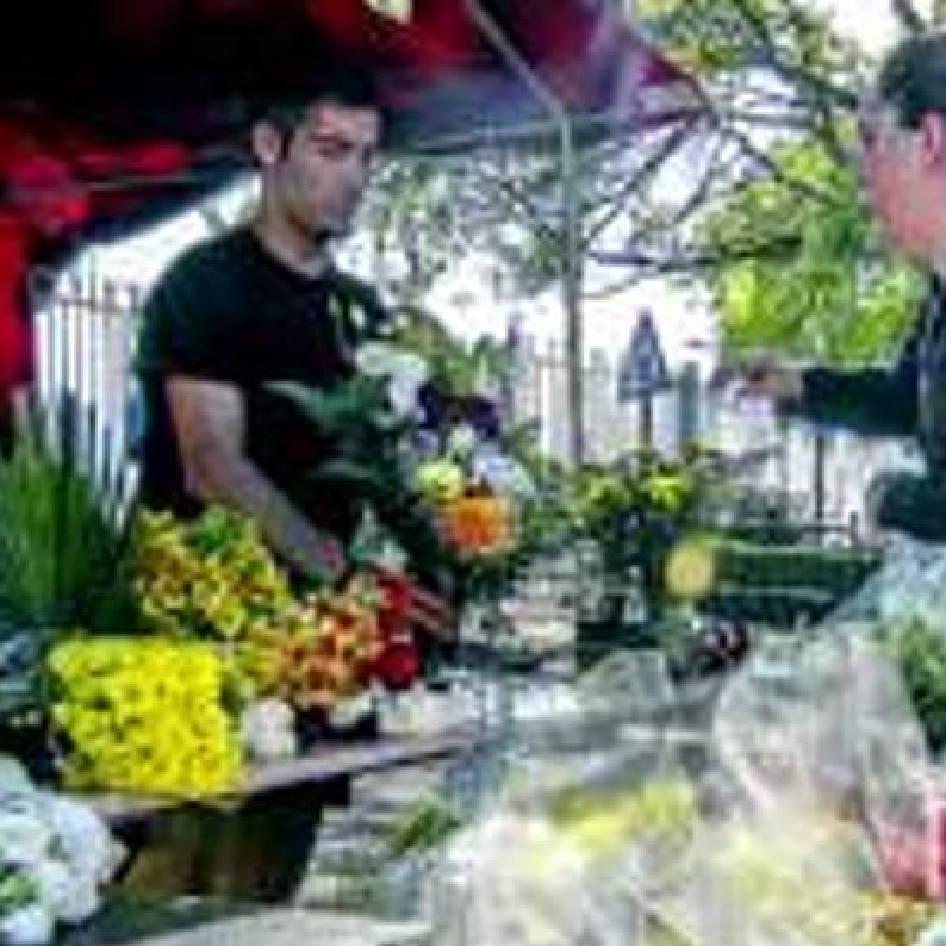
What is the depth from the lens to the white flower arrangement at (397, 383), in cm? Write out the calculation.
Edges: (358, 347), (416, 414)
True size across the view ≈ 13.2 cm
Size in the image = √((416 - 358)² + (414 - 347)²) = 89 px
Focal length ≈ 2440 px
Depth = focal length × true size / size in the image = 2440 × 13.2 / 89 = 361.9 cm
